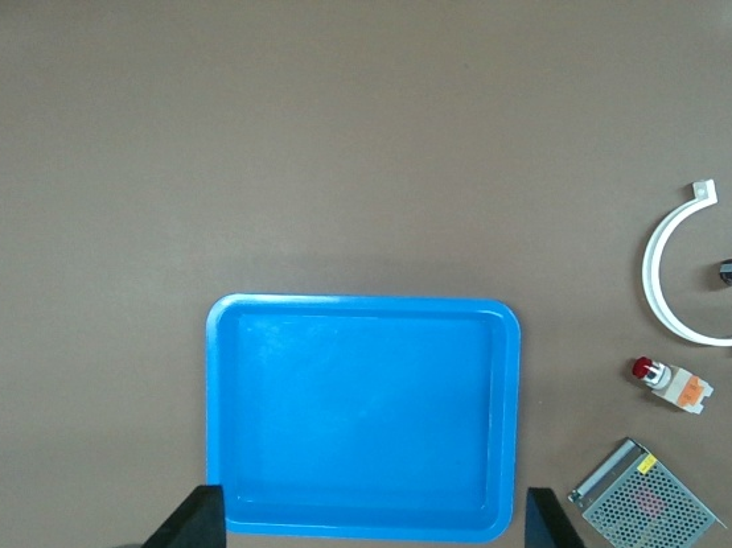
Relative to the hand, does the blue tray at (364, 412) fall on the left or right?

left

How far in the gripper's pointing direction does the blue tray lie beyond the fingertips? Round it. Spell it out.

forty-one centimetres

